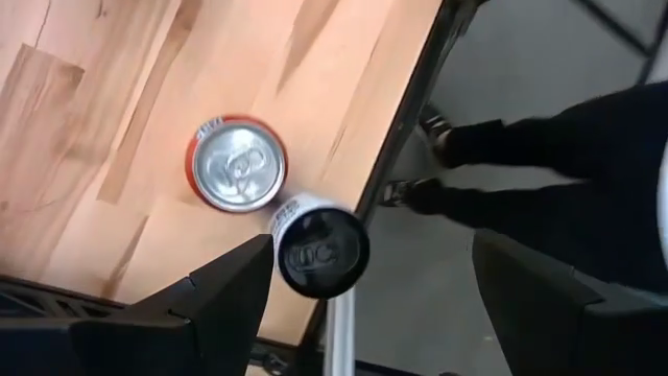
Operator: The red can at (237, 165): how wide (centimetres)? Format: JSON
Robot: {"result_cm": 5.7}
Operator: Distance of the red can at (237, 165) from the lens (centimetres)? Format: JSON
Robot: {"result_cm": 20.4}
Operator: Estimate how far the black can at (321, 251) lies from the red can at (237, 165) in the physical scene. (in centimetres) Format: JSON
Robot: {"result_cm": 7.2}
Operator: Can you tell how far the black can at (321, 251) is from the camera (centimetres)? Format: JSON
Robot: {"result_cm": 19.6}
